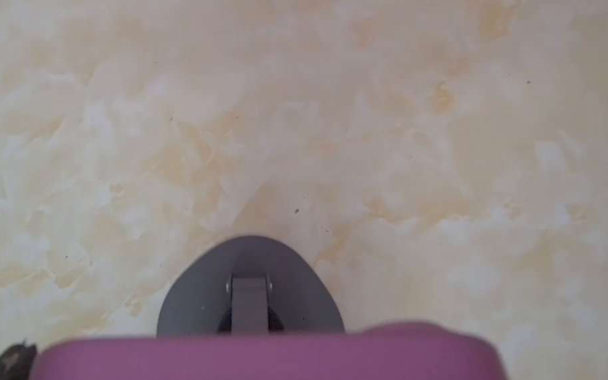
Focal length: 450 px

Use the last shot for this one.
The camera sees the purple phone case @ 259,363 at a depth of 2.5 inches.
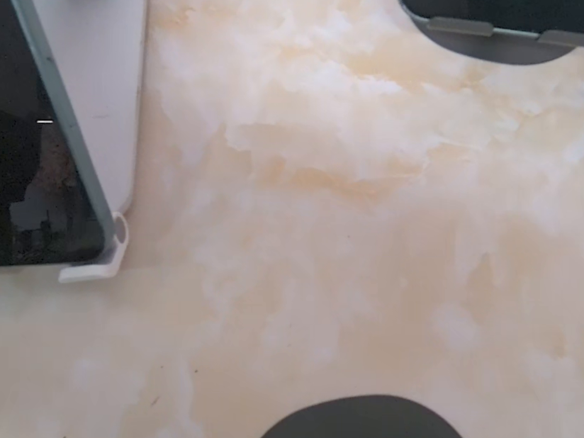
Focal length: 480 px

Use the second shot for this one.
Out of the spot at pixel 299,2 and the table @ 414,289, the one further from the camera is the spot at pixel 299,2.
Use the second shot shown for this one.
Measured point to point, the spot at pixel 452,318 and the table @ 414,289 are 0.6 inches apart.
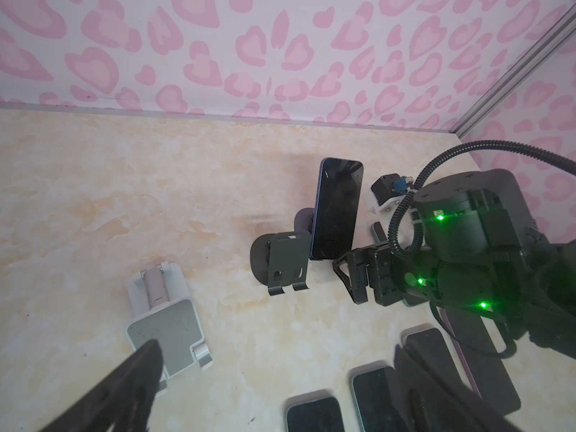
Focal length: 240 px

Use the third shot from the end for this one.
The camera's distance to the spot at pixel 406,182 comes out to 9.1 inches.
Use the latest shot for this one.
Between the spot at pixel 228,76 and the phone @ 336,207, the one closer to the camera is the phone @ 336,207.
